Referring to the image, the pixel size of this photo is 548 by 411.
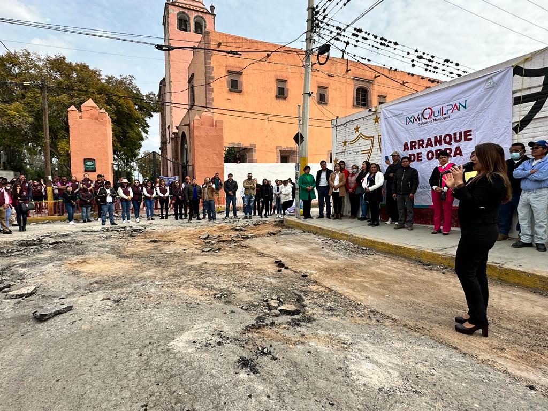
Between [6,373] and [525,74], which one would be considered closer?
[6,373]

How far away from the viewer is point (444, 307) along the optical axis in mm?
3252

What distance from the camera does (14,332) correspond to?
2.71 metres

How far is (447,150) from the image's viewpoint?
6.74 metres

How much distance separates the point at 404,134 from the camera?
7.82 meters

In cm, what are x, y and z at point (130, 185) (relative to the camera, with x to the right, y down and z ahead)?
(-556, -78, 1170)

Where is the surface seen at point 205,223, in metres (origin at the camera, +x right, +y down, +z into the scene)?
(-2.35, 0.63, 10.35)

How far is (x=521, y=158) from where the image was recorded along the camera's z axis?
5.14 m

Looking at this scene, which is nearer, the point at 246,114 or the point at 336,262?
the point at 336,262

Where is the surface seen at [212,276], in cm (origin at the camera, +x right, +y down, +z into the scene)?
(-87, 100, 427)

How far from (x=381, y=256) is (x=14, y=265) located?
250 inches

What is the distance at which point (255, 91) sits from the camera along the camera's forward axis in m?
21.6

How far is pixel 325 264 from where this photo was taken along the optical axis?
5035mm

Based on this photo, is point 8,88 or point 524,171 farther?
point 8,88

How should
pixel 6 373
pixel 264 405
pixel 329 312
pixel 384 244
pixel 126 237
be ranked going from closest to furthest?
1. pixel 264 405
2. pixel 6 373
3. pixel 329 312
4. pixel 384 244
5. pixel 126 237

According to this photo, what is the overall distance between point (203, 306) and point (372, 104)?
26.9 meters

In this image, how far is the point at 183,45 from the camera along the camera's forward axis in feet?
106

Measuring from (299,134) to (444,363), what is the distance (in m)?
8.64

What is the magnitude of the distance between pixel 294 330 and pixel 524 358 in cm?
175

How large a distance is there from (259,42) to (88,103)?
39.5 ft

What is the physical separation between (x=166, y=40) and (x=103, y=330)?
36369 mm

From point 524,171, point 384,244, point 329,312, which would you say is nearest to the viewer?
point 329,312

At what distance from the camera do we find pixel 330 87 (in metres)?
24.1
